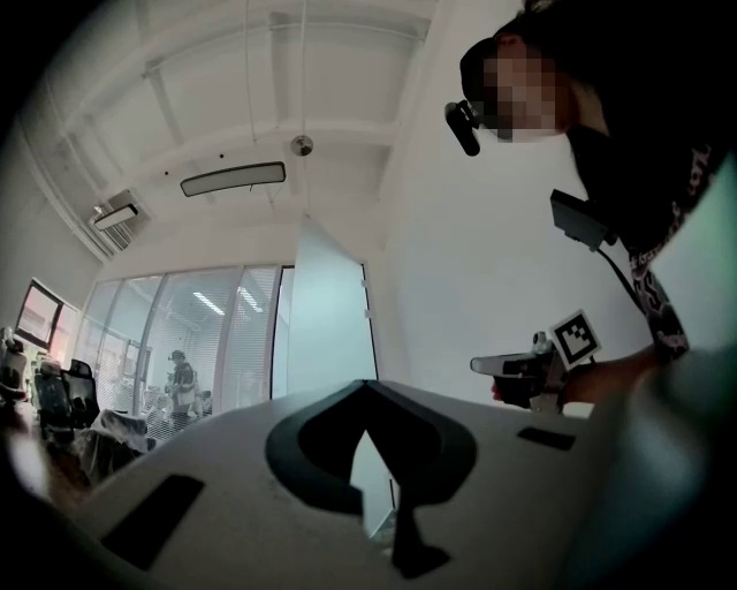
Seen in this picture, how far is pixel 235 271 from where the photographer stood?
1.626 m

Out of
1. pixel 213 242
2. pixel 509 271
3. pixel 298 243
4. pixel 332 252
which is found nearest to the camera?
pixel 509 271

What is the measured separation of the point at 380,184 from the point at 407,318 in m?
2.143

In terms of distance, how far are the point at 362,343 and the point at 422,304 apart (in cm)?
57.1

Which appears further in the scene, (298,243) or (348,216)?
(348,216)

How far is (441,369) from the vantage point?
94.4 cm

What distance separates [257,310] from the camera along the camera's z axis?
1.484 m

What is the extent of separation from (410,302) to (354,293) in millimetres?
502

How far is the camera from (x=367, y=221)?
225.1cm

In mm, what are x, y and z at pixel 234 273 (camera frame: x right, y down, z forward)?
(-1447, -228, 1613)

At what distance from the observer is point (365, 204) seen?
2.435 m

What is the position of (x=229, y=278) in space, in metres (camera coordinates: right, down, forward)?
(-1.481, -0.176, 1.580)

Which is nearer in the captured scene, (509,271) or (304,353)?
(509,271)

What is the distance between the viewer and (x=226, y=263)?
1647 mm

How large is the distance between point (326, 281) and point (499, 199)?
1.090m

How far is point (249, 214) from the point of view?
6.696 ft

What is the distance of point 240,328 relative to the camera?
137.3 centimetres

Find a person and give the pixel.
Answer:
(177, 379)
